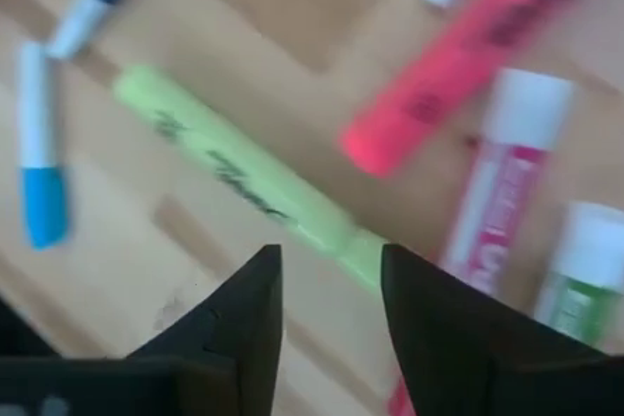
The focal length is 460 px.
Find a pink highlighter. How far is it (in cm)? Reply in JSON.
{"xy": [491, 31], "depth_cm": 11.5}
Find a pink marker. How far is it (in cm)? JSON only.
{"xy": [531, 99], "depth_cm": 11.4}
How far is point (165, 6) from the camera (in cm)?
16.2
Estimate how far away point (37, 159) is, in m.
0.187
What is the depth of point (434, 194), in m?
0.144
